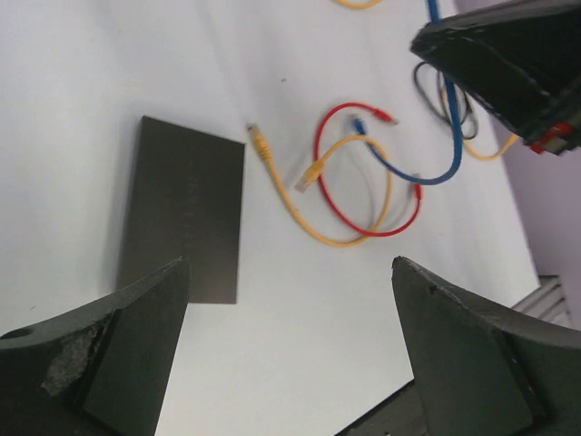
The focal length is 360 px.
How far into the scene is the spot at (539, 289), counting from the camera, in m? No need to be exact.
0.69 m
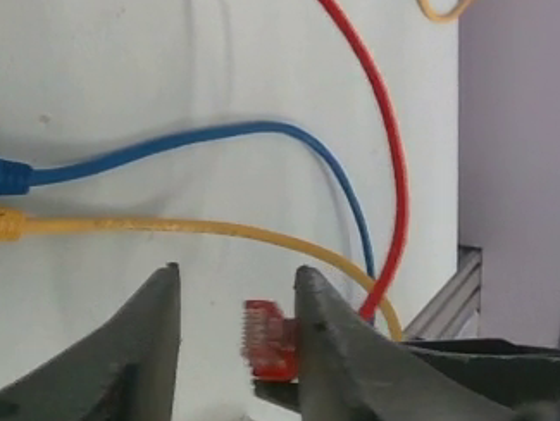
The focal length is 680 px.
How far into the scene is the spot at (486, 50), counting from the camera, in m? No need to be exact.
0.73 m
